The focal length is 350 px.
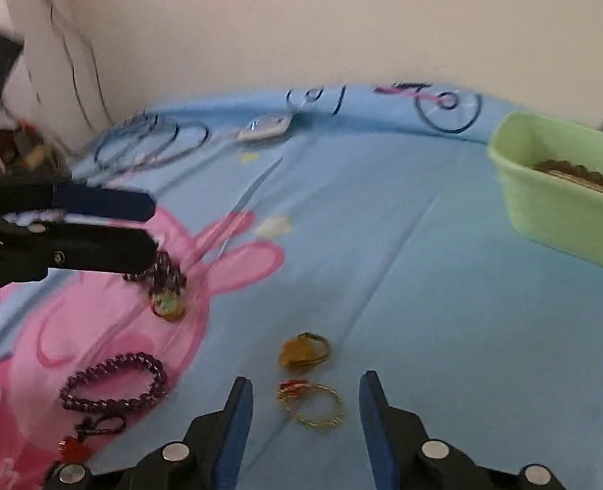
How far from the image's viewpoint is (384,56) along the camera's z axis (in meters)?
0.380

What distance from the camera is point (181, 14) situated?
47.7 centimetres

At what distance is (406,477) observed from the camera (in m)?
0.064

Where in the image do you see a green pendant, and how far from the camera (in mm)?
(168,305), 214 mm

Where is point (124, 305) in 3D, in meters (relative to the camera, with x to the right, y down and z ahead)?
(-0.126, 0.039, 0.225)

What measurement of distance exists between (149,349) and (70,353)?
71 mm

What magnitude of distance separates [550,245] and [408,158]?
163 mm

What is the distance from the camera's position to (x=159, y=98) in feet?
2.075

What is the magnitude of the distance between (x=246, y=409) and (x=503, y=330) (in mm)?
139

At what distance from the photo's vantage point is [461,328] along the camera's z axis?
166 mm

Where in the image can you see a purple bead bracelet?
(112,383)

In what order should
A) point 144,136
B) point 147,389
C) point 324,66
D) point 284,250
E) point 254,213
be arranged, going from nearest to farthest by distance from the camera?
point 147,389 → point 284,250 → point 254,213 → point 324,66 → point 144,136

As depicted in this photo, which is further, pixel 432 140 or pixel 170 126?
pixel 170 126

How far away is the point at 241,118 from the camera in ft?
1.660

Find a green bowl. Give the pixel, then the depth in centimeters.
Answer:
(587,218), 17.3 centimeters

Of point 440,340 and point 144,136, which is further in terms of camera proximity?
point 144,136

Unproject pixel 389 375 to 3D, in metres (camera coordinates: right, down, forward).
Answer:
(0.042, 0.060, 0.152)

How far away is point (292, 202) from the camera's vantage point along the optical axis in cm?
28.9

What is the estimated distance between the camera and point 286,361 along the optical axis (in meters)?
0.165

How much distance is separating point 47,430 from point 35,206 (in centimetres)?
14.0
